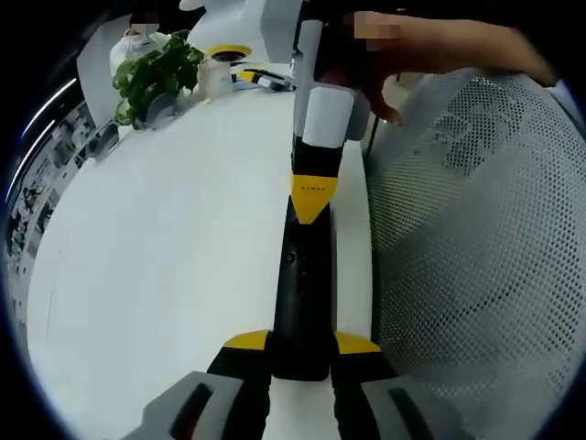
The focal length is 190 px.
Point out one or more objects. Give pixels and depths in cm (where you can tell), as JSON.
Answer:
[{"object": "white table", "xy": [165, 247], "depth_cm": 15.7}, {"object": "long black remote control", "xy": [303, 293], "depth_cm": 12.4}, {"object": "potted plant", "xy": [154, 78]}]

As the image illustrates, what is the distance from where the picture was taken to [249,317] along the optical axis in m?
0.127

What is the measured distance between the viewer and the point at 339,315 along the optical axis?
0.128 m

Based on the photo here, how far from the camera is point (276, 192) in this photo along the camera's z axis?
19.0 centimetres

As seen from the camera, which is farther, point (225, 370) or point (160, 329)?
point (160, 329)

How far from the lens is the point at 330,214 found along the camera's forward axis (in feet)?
0.572

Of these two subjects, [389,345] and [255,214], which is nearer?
[389,345]

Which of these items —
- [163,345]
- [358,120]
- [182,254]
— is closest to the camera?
[358,120]

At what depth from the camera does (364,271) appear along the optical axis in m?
0.145

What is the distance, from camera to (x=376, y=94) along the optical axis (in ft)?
0.349

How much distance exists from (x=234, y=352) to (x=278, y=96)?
478mm

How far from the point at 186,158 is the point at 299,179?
0.236 metres

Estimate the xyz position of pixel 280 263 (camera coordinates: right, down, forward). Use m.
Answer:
(-0.017, 0.021, 0.142)

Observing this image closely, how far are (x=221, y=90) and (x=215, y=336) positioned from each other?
562mm

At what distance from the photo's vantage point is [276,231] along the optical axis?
0.166 m

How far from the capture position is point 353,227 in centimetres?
16.7

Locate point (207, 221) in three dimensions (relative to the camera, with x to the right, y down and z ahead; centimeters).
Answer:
(-9.4, -1.4, 17.3)
